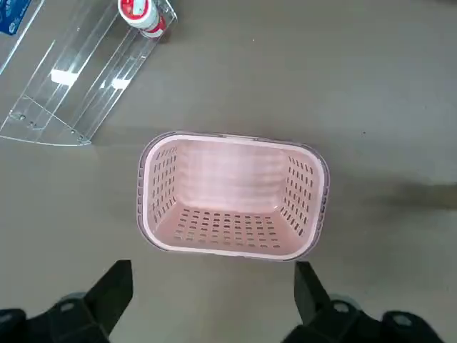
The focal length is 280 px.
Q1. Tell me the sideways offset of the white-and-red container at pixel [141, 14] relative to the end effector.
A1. Left 134mm

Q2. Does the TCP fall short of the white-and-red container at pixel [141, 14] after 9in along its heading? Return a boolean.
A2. True

